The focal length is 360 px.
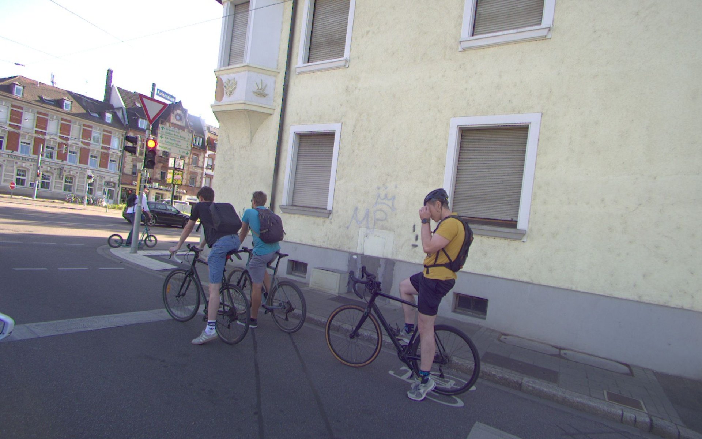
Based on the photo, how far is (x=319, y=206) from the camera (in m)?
8.54

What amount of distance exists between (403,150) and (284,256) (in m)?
3.57

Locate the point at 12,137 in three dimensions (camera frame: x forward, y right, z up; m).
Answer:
(43.81, -41.34, 10.69)

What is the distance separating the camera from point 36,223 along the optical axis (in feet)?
47.2

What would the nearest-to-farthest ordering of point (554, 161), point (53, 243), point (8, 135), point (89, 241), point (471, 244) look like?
1. point (471, 244)
2. point (554, 161)
3. point (53, 243)
4. point (89, 241)
5. point (8, 135)

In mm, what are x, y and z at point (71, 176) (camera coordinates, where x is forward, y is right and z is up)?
(49359, -38511, 7005)

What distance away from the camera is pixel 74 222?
55.0 feet

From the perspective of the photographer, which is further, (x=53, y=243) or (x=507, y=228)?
(x=53, y=243)

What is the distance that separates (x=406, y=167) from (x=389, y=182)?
1.59ft

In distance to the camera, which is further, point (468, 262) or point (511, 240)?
point (511, 240)

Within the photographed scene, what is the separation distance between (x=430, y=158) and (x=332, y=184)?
2.30 metres

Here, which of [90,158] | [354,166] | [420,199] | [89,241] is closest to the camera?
[420,199]

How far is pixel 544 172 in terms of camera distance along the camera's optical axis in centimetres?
599

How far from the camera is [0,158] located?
4311 cm

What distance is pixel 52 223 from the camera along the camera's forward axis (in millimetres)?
15161

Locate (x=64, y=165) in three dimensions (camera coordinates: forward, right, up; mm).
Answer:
(48399, -38660, 8178)

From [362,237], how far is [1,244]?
29.1ft

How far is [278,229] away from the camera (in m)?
5.00

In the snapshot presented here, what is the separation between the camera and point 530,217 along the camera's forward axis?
6.05 m

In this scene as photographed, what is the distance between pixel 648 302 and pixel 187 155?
11473 mm

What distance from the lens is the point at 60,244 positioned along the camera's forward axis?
10246mm

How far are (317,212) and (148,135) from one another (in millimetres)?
59865

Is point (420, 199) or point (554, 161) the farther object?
point (420, 199)
